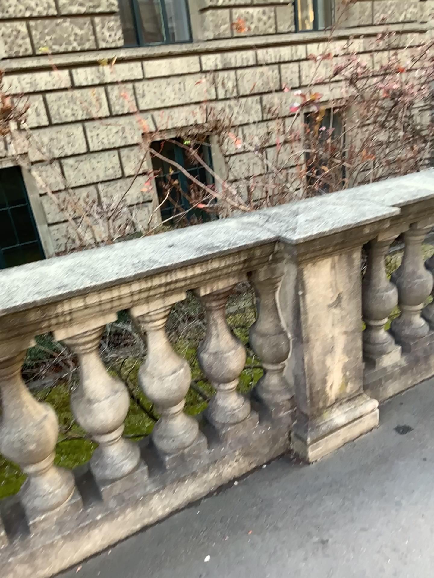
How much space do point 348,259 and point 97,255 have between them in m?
1.00

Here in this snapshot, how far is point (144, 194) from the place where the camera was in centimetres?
226

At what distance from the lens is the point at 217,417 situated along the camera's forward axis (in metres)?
1.97

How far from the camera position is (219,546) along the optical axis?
1.73m

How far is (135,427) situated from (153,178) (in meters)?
1.19

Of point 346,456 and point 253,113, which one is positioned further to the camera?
point 253,113

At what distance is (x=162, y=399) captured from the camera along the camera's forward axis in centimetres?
179

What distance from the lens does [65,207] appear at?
7.17 ft

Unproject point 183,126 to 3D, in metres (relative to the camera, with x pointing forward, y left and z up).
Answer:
(2.38, 0.16, 0.78)

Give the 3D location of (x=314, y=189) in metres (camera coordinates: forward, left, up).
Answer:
(2.29, -0.47, 0.45)

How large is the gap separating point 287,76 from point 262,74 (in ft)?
0.60

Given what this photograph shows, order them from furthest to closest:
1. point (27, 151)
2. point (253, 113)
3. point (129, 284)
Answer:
point (253, 113) → point (27, 151) → point (129, 284)

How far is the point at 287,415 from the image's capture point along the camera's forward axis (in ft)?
6.84

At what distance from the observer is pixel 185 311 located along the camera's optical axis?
260cm

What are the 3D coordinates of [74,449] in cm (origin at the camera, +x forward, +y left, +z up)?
(211, 62, -74)

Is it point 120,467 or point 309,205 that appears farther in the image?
point 309,205

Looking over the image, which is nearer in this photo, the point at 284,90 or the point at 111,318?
the point at 111,318

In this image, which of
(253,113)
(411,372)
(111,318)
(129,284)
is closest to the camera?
(129,284)

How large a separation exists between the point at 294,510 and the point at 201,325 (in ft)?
3.36

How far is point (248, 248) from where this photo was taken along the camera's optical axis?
5.33 ft

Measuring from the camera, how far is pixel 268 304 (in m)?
1.96

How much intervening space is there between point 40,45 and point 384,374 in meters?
2.16

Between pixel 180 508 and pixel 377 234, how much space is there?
137cm
